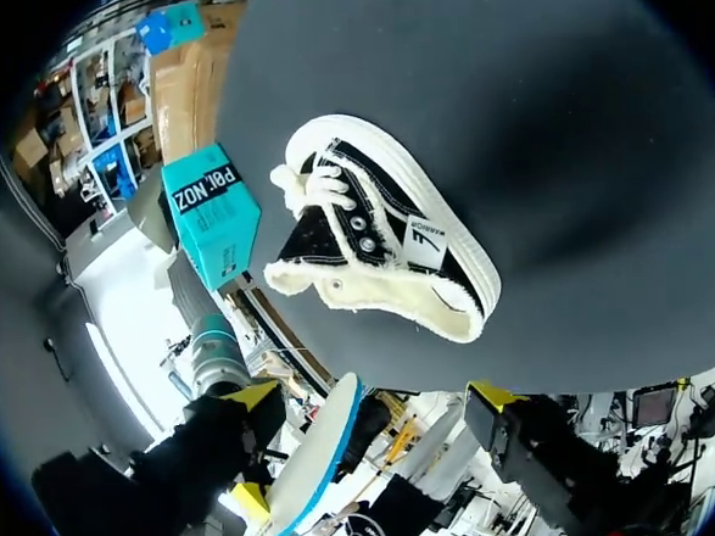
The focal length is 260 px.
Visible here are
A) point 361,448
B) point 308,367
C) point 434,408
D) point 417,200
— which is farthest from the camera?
point 434,408

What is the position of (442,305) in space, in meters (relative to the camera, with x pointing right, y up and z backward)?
(0.079, -0.034, -0.227)

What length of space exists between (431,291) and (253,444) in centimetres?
19.9

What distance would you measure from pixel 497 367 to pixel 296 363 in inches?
49.80

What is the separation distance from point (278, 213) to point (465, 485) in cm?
408.4

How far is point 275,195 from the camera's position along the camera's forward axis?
0.40m

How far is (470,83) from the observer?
5.34 inches

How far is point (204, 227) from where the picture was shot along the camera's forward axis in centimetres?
40.3

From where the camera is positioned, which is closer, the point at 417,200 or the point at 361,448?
the point at 417,200

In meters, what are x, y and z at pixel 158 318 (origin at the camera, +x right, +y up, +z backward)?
(-2.420, -0.550, -2.369)

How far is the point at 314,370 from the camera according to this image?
133.0 centimetres

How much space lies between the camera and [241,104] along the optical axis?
13.24 inches

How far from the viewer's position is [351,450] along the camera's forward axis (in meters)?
1.61

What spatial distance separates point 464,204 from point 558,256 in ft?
0.29

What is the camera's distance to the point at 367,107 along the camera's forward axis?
0.21 meters

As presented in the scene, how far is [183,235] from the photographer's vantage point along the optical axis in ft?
1.97

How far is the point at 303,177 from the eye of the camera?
207 millimetres

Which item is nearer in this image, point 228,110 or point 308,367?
point 228,110

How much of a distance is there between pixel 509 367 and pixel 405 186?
0.23m

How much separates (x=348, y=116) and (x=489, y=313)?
229 mm

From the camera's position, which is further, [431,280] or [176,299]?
[176,299]

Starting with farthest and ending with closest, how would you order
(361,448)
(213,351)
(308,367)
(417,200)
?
(361,448) → (308,367) → (213,351) → (417,200)

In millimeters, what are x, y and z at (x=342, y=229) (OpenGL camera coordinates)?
(-10, 26, -174)
